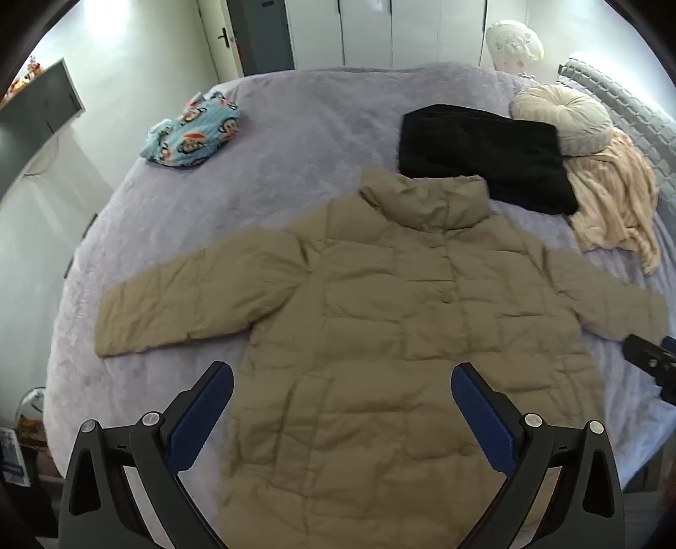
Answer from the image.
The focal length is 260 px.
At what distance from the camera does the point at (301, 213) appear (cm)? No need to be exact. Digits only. 41
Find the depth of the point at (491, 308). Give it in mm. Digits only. 311
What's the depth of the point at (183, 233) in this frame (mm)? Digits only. 421
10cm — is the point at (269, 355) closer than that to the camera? no
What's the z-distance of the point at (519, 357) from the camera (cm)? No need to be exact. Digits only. 27
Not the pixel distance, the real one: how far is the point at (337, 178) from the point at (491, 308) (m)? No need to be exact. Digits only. 0.34
